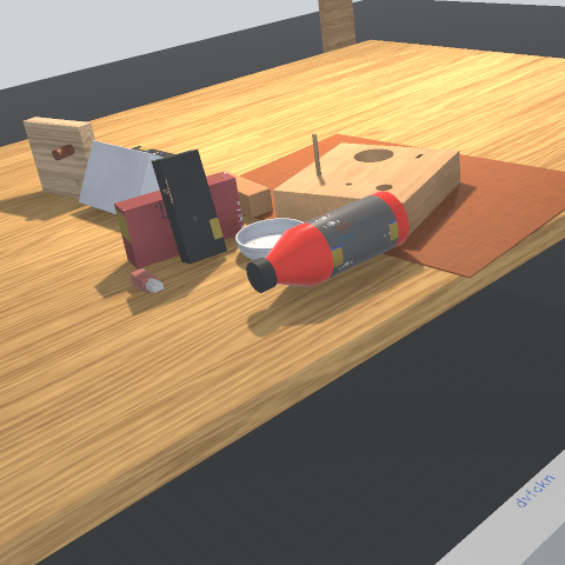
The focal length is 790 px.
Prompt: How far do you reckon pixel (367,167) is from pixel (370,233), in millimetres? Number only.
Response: 184

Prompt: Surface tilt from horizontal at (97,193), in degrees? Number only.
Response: 60

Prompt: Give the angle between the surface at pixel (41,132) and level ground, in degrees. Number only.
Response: 90

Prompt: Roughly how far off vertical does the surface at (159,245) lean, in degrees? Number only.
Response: 0

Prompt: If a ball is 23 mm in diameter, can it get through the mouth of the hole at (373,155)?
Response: Yes.

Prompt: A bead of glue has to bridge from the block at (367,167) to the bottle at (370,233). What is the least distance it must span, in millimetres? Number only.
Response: 6

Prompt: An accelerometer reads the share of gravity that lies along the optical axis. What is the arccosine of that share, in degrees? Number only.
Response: 63

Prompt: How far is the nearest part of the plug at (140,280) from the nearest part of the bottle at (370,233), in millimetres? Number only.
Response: 99

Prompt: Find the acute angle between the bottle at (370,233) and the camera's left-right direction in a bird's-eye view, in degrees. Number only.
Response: 37

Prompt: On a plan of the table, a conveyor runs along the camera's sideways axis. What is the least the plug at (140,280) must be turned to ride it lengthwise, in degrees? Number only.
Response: 51

